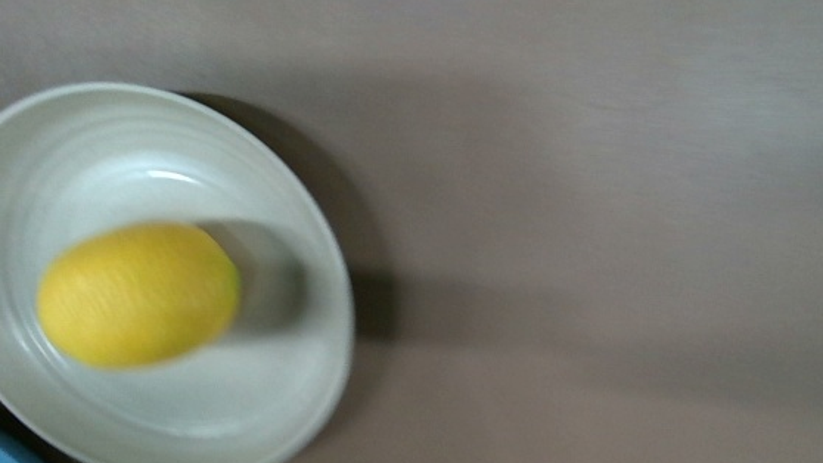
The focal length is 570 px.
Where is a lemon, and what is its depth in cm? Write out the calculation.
Pixel: (145, 292)
Edge pixels: (121, 228), (154, 361)
Size in the image = √((154 - 121)² + (361 - 228)²) = 137 px
True size ≈ 5.7 cm
Depth = focal length · true size / size in the image = 570 · 5.7 / 137 = 23.7 cm
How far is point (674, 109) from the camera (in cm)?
25.1
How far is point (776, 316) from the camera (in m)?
0.274
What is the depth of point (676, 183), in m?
0.260
